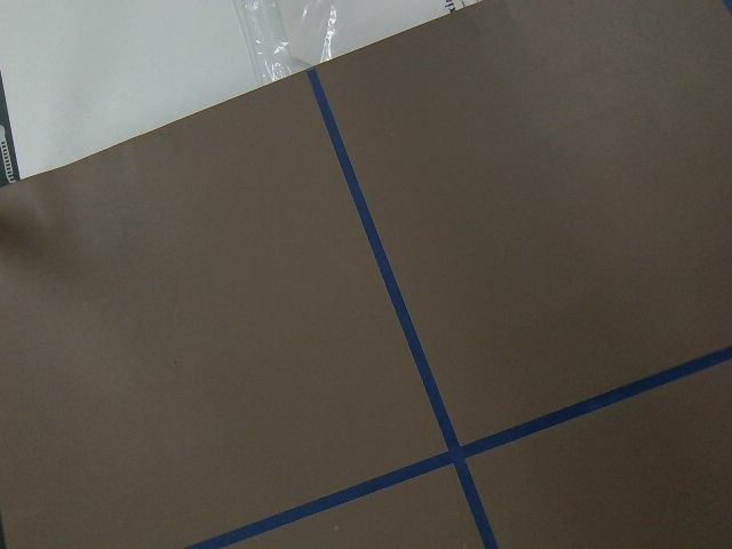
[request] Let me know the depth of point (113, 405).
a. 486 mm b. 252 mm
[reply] a
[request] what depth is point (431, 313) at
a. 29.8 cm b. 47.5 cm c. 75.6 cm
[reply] b
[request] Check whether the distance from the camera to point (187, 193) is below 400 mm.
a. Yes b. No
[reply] b
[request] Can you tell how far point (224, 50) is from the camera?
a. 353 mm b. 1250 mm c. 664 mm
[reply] c
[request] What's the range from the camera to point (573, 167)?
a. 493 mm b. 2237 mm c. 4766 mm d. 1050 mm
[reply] a
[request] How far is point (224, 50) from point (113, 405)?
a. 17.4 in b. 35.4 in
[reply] a
